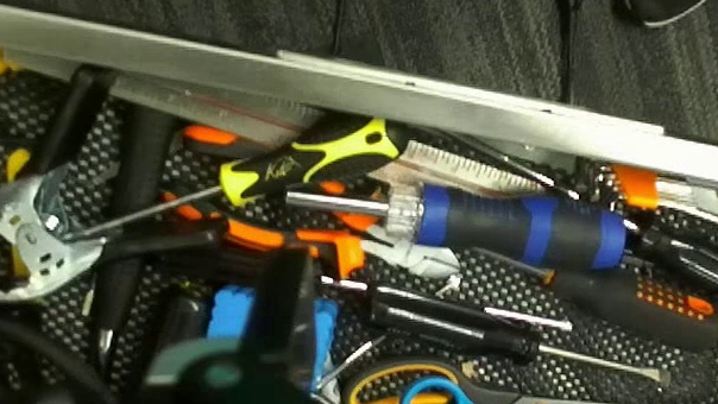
Depth reading at the spot at (x=1, y=120)? (Unit: millimeters) No need to be exact. Answer: 538 millimeters
What's the camera's distance to the spot at (x=662, y=60)? (Unit: millimeters) No need to be exact. Answer: 1409 millimeters
Depth comparison between the spot at (x=84, y=200) and the spot at (x=575, y=1): which is farther? Answer: the spot at (x=575, y=1)
Estimate how far from the lens the spot at (x=117, y=279) is. (Unit: millimeters) No need to be exact. Answer: 532 millimeters
How far is the spot at (x=448, y=265) from where the picture was taken? (Unit: millimeters) No need to be exact. Answer: 535 millimeters
